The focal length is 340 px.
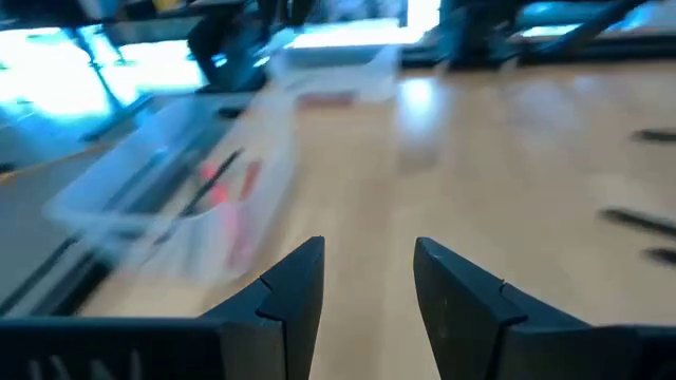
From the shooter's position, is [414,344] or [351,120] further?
[351,120]

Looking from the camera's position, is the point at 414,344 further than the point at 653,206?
No

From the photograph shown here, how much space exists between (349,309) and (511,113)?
360 mm

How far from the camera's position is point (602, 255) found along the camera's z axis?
27.0 cm

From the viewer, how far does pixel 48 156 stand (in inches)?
92.00

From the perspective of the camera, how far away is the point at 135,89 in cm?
307.7

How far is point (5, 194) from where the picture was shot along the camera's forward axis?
202.7 centimetres

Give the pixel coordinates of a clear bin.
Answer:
(170, 201)

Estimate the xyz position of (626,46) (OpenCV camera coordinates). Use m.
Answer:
(0.473, -0.242, 0.560)

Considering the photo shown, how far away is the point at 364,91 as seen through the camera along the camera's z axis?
526 millimetres

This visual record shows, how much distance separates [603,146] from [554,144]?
5.0cm

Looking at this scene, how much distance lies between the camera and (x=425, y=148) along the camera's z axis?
41.2 cm

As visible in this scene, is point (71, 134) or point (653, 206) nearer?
point (653, 206)

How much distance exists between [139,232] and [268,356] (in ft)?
0.817

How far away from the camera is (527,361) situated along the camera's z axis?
0.051 metres

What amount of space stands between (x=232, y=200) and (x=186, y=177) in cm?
8.0

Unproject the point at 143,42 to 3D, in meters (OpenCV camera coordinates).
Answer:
(-1.799, -1.368, 3.076)

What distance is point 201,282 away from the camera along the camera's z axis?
289mm
